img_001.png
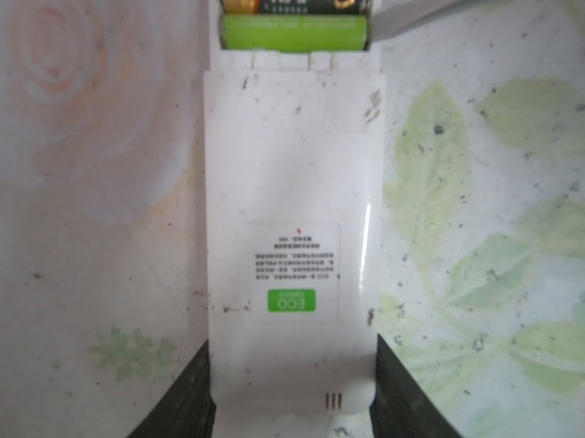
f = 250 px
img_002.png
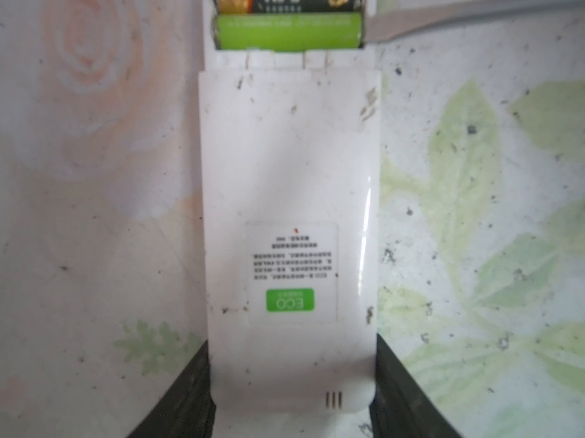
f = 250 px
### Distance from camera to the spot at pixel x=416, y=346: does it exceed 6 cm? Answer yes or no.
yes

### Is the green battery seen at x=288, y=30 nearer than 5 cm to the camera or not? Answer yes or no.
no

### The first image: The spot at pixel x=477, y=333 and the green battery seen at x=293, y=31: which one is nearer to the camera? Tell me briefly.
Looks like the green battery seen at x=293, y=31.

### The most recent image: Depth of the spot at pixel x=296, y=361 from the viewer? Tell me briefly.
Estimated at 8.6 cm.

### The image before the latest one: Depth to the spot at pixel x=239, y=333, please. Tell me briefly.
It's about 8.6 cm away.

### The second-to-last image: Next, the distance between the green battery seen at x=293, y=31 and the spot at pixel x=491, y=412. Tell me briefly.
approx 15.2 cm

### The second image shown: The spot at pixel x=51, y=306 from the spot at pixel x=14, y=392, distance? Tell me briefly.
The distance is about 3.9 cm.

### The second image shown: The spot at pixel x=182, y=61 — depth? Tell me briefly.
The depth is 8.5 cm.

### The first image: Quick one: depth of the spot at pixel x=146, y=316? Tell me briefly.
Roughly 9.8 cm from the viewpoint.

